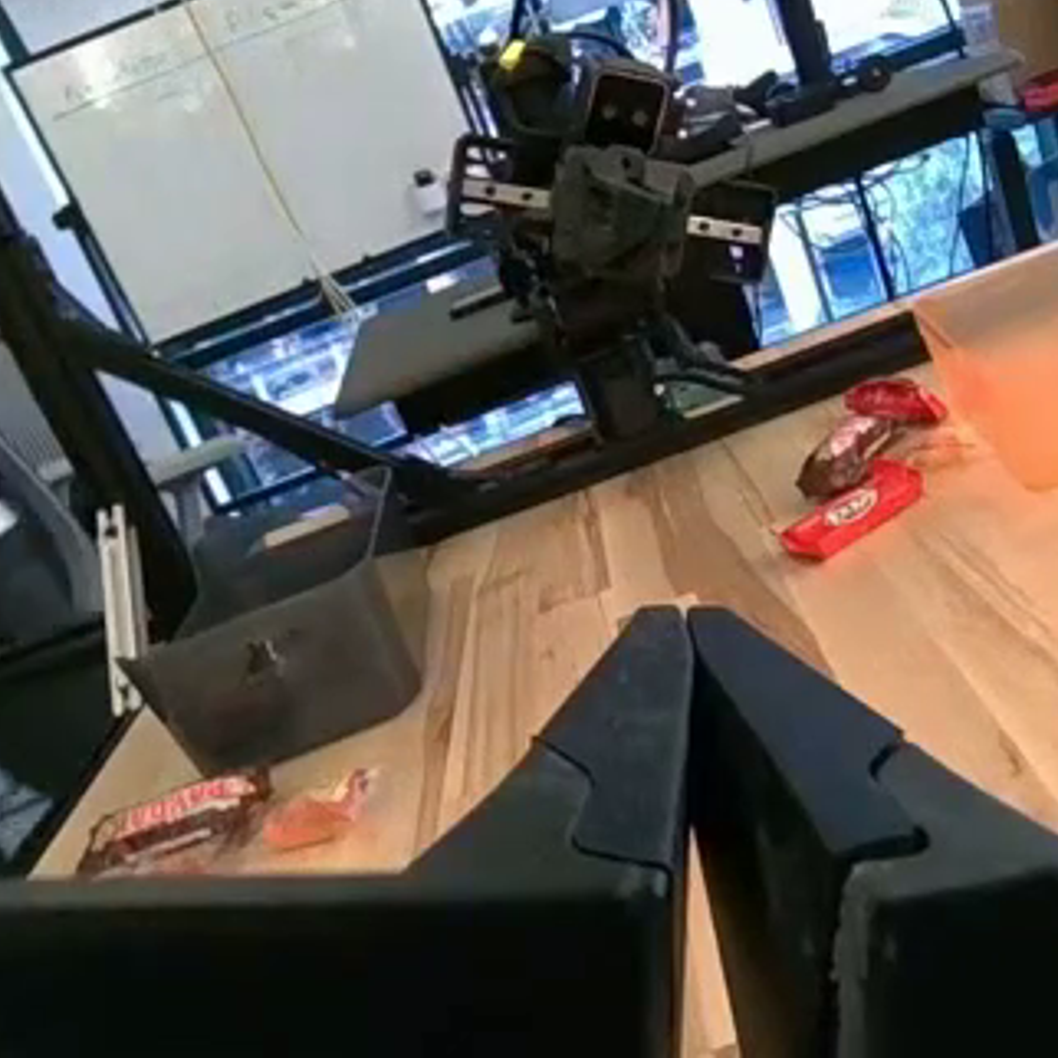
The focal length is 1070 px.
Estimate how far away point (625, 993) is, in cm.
3.6
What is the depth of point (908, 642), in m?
0.45
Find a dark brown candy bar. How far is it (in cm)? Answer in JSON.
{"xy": [836, 464], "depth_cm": 59.0}
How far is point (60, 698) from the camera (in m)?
0.81
